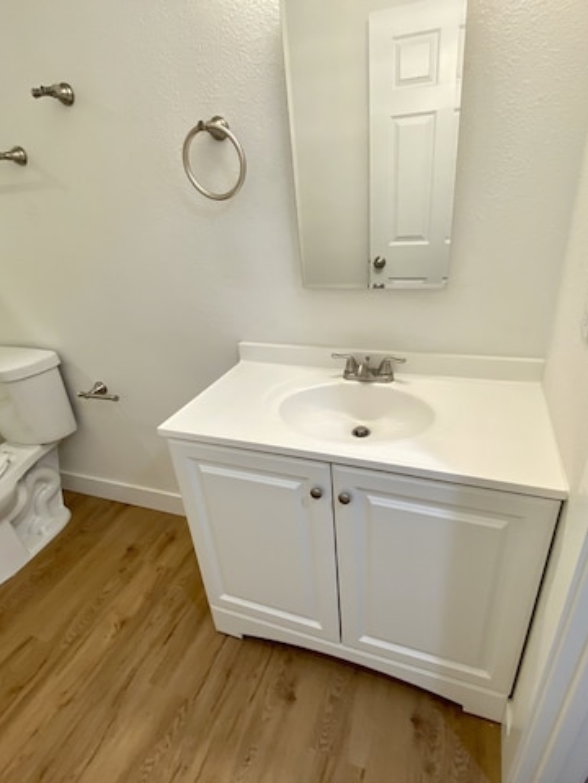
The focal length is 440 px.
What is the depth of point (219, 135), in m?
1.163
